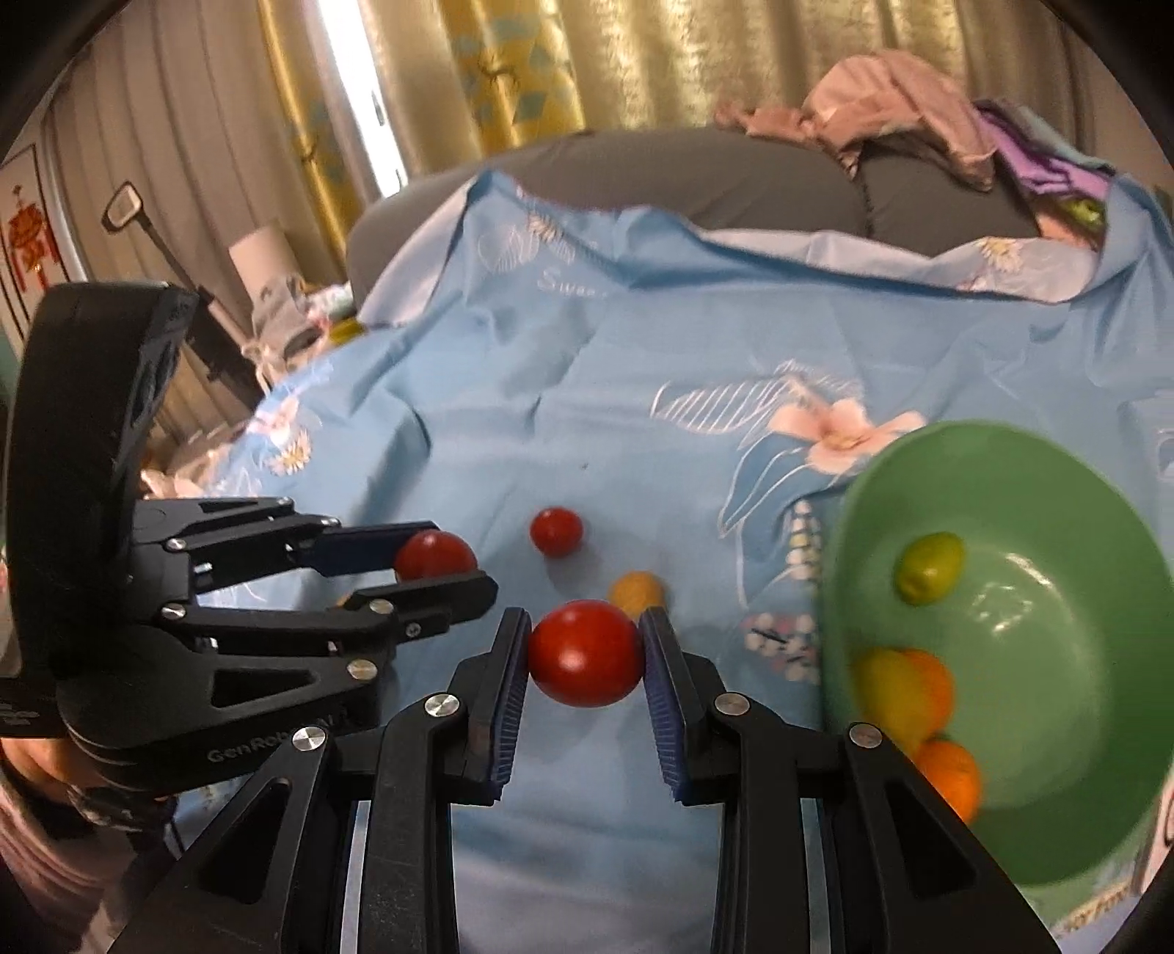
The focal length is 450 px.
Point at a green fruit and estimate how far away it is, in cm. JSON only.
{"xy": [931, 561], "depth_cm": 16.5}
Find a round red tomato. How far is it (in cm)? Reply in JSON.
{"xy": [585, 647], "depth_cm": 10.1}
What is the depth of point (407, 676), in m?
0.215
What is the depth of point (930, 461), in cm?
16.2
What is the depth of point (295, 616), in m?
0.096
